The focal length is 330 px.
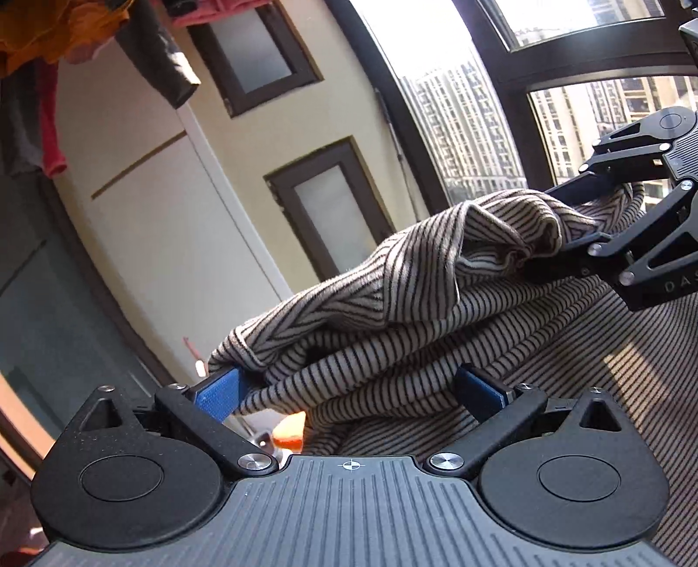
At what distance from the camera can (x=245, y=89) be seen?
1224mm

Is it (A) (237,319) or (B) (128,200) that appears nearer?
(B) (128,200)

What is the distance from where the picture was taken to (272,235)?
1432 mm

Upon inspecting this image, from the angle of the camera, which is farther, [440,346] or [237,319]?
[237,319]

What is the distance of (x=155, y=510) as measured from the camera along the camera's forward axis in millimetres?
41

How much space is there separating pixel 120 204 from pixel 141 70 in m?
0.670

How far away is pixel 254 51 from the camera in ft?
3.875

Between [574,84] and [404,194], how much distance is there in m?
1.044

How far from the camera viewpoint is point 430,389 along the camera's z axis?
0.447 ft

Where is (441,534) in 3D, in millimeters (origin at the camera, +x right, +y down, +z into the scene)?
(16, 42, 43)

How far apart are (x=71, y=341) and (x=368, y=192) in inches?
62.81

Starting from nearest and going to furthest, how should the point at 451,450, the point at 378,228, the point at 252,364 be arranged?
the point at 451,450, the point at 252,364, the point at 378,228

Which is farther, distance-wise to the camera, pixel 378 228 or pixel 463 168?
pixel 378 228

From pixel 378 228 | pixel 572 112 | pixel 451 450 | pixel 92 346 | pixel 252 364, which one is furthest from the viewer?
pixel 378 228

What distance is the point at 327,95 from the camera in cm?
134.6

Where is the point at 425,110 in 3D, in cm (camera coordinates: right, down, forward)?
(34.6, -81.3, 131.0)

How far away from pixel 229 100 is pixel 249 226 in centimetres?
59.4

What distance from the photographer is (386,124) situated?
1.466m

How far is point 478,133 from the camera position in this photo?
111.4 centimetres

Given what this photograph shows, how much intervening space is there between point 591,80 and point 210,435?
101.2 centimetres

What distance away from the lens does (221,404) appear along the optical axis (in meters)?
0.114

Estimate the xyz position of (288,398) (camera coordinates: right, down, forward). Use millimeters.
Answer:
(-27, 47, 134)

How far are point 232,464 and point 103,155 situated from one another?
5.105ft
